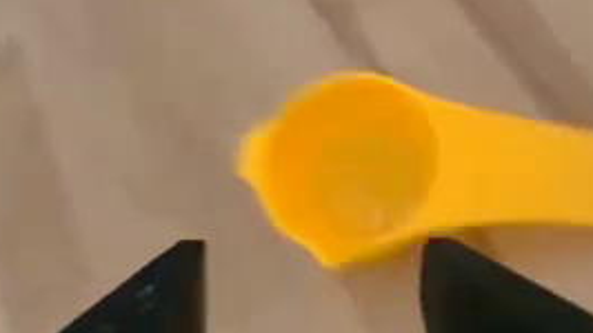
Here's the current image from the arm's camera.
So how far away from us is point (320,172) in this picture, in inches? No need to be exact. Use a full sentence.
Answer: The distance from the camera to point (320,172) is 11 inches.
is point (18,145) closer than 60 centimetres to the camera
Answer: yep
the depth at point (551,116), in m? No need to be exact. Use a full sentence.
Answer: The distance between the lens and point (551,116) is 0.27 metres.
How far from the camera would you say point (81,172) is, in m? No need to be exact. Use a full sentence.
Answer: Relative to the camera, point (81,172) sits at a depth of 0.32 metres.
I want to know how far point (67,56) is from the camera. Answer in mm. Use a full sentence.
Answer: Relative to the camera, point (67,56) sits at a depth of 353 millimetres.
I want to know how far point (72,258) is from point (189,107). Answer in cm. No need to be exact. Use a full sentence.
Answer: The actual distance between point (72,258) and point (189,107) is close to 8 centimetres.
